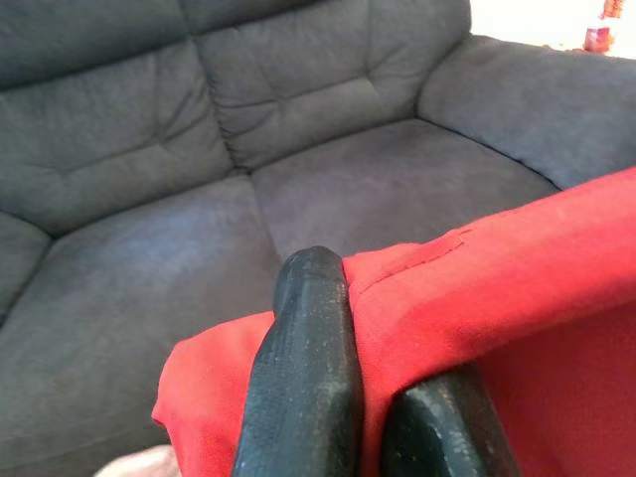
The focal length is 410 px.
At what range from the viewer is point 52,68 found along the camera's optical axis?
0.827 metres

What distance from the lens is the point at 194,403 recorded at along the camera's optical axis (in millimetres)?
83

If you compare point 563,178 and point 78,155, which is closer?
point 563,178

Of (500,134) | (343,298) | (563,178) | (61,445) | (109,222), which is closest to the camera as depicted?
(343,298)

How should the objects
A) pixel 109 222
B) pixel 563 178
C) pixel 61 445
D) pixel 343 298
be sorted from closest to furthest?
pixel 343 298
pixel 61 445
pixel 563 178
pixel 109 222

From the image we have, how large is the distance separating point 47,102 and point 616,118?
1031 millimetres

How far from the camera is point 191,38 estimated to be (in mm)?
867

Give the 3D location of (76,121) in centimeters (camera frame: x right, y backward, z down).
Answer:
(-51.3, -84.2, -23.9)

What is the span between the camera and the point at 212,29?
2.830ft

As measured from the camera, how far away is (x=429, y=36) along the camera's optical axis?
916mm

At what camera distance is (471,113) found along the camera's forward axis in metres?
0.798

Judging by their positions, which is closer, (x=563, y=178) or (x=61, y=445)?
(x=61, y=445)

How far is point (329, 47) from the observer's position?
34.93 inches

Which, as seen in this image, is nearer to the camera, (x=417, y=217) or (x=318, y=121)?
(x=417, y=217)

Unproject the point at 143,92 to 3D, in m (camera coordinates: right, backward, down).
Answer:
(-0.378, -0.858, -0.305)

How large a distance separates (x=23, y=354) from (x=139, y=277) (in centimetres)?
17.8

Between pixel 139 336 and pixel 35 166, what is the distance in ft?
1.770

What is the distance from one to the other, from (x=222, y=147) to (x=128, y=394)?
1.839 feet

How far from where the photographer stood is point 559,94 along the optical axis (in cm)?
66.0

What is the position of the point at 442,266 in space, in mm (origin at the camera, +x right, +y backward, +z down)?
(18, -61, 5)

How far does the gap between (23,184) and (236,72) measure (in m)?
0.506

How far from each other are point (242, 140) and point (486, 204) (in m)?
0.548

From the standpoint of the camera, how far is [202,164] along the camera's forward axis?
89.8 cm
